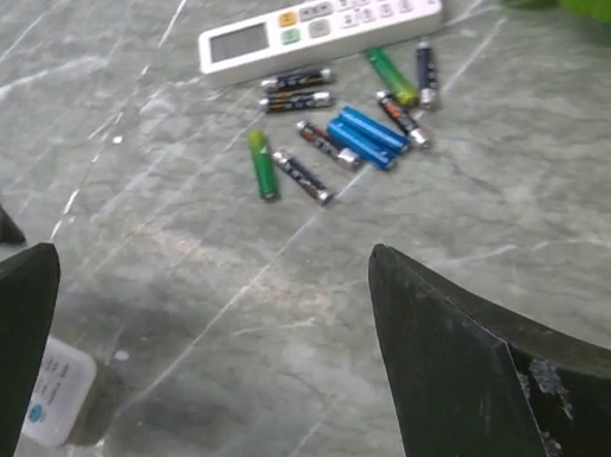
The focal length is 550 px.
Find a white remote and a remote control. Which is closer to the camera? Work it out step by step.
White remote: pixel (395, 10), depth: about 32.5 cm
Remote control: pixel (67, 376), depth: about 28.8 cm
Compare the depths: 28.8 < 32.5
Answer: remote control
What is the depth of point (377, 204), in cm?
30.0
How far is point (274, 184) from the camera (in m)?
0.317
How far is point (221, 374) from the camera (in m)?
0.287
